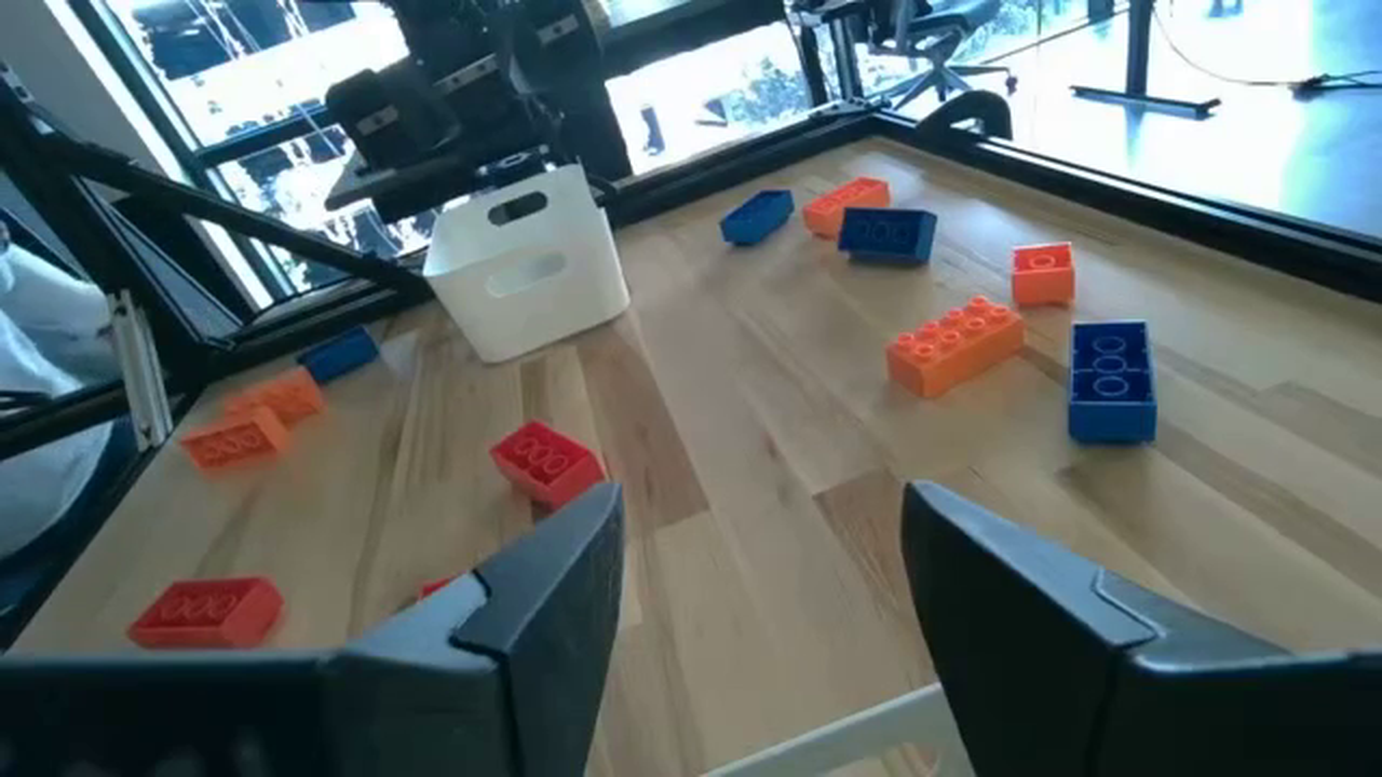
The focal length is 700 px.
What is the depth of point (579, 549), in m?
0.080
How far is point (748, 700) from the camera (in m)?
0.253
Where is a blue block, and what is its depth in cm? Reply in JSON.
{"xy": [1110, 348], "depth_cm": 31.8}
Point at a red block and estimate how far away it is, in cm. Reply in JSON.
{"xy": [212, 614], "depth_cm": 33.5}
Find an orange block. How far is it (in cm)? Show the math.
Pixel: (966, 342)
Endpoints: (892, 379), (1017, 316)
Size in the image = √((1017 − 892)² + (379 − 316)²) = 140 px
Real size ≈ 7.2 cm
Depth = focal length × real size / size in the image = 700 × 7.2 / 140 = 36.0 cm
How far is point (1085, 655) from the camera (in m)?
0.063
